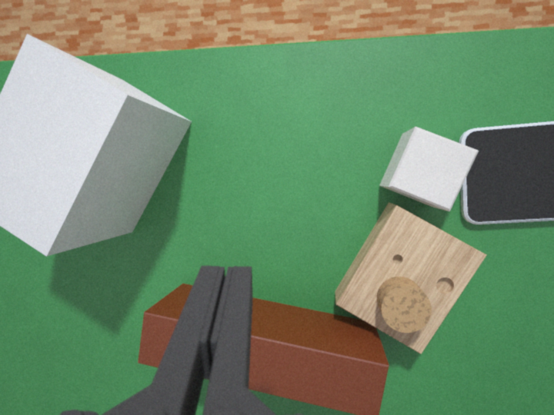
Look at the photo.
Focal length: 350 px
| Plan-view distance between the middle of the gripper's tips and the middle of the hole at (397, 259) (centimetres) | 8.8 |
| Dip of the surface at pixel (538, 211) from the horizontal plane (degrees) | 0 |
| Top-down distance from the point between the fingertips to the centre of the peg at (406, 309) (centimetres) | 10.0 |
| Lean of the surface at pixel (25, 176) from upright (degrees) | 90 |
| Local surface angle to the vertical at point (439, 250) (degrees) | 90 |
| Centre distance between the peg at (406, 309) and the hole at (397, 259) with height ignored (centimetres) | 2.8 |
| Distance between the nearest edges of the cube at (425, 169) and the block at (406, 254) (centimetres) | 0.9 |
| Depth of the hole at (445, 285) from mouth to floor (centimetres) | 0.5 |
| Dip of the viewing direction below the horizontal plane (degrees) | 81 |
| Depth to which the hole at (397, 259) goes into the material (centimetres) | 0.6 |
